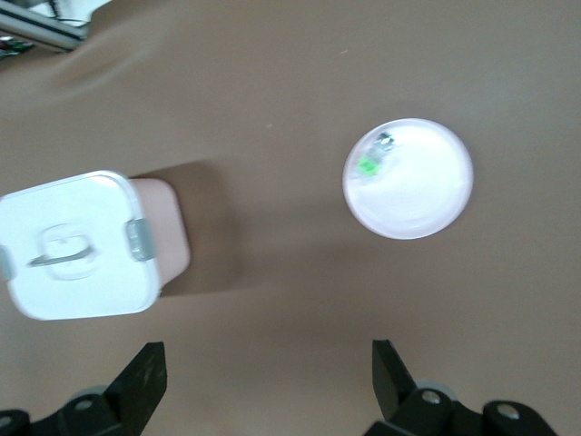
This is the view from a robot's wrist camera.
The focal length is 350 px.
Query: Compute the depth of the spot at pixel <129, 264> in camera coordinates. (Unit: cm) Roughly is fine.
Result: I'd estimate 56 cm.
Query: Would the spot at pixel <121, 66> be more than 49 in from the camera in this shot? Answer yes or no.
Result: no
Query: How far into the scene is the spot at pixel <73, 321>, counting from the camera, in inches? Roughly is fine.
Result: Somewhere near 33 in.
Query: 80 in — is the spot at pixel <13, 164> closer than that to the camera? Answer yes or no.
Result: yes
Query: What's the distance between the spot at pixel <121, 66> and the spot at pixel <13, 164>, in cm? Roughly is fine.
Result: Close to 39 cm.
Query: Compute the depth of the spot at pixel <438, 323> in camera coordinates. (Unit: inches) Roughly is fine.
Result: Close to 23 in.
